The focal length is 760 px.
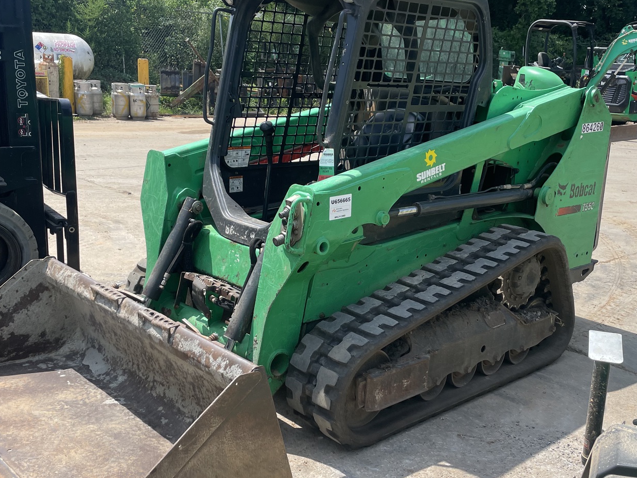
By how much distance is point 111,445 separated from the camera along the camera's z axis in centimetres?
347

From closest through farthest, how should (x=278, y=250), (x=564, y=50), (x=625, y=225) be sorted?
(x=278, y=250) → (x=625, y=225) → (x=564, y=50)

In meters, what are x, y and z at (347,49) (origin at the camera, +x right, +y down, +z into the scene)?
(0.15, -0.97, 3.89)

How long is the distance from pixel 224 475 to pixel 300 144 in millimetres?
2717

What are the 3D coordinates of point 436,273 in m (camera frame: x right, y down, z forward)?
(0.67, 0.20, 4.31)

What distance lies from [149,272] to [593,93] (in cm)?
311

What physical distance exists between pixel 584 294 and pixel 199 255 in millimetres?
3658

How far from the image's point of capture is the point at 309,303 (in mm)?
3897

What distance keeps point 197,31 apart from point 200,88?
3.03m

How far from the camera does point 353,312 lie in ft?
13.0

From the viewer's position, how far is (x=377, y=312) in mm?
3947

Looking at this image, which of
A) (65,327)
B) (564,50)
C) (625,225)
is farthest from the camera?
(564,50)

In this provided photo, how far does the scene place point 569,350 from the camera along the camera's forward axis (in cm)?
522

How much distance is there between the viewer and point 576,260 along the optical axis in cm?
541

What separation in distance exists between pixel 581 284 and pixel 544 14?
19.6 m

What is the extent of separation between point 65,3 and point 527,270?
69.7ft

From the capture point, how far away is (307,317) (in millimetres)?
3910

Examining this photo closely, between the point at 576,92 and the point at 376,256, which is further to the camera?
the point at 576,92

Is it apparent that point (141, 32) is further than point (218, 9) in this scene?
Yes

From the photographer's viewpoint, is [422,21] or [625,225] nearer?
[422,21]

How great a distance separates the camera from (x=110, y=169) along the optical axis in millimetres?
11360

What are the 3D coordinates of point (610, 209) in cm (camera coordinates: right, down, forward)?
(388, -39, 1005)

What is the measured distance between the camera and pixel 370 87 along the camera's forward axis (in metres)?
4.12
